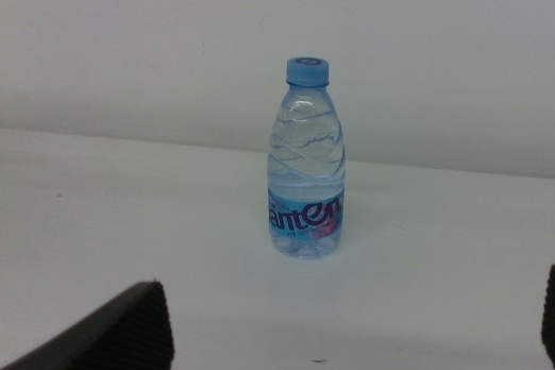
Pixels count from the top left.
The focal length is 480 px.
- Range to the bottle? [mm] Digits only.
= 358
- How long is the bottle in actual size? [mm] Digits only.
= 162
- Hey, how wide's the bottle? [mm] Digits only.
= 60
